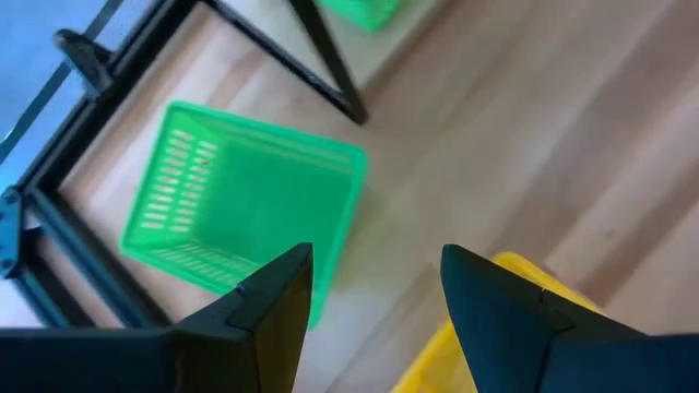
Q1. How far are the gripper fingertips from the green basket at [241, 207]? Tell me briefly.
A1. Roughly 0.203 metres.

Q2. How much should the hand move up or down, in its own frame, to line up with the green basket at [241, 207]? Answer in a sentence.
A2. The gripper should go 0.049 metres down.

